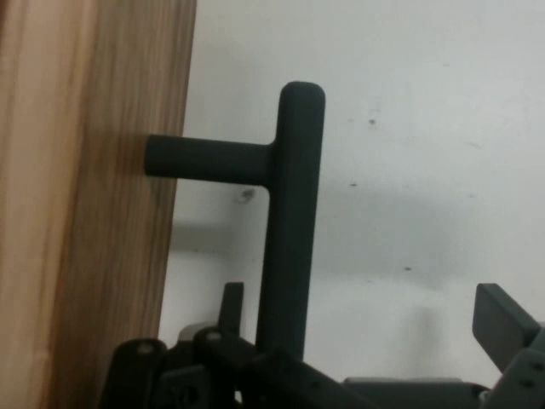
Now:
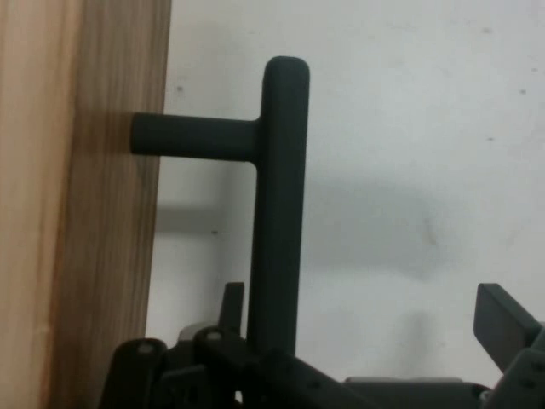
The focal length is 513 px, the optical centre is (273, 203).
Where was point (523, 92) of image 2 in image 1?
out of view
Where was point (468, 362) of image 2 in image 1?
out of view
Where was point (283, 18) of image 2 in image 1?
[479, 51]
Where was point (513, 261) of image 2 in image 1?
out of view
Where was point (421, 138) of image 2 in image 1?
out of view
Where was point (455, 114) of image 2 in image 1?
out of view
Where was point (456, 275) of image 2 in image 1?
out of view
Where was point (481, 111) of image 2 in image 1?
out of view
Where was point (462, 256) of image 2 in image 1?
out of view
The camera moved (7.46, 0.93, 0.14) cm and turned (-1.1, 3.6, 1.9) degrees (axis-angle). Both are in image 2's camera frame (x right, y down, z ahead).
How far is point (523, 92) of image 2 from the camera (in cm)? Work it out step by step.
Match in image 1: out of view, so can't triangulate
Estimated depth ≈ 25.1 cm
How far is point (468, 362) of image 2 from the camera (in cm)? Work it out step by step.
Match in image 1: out of view, so can't triangulate
Estimated depth ≈ 23.7 cm
